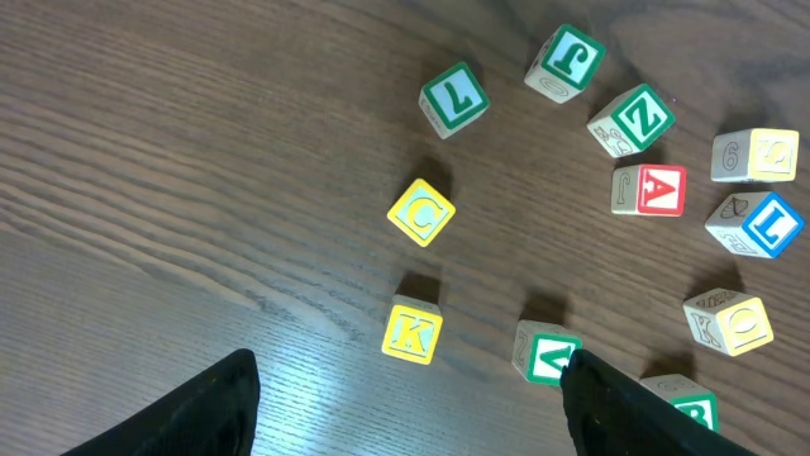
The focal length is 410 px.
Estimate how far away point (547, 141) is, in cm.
27.2
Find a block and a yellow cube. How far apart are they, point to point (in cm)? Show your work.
Block: at (563, 67), depth ≈ 24.0 cm
Yellow cube: at (423, 210), depth ≈ 23.9 cm
Gap across the image ≈ 11.8 cm
Depth gap = 24.0 − 23.9 = 0.1 cm
Total distance = √(gap across the image² + depth gap²) = √(11.8² + 0.1²) = 11.8 cm
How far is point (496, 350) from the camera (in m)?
0.275
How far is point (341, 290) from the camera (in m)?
0.269
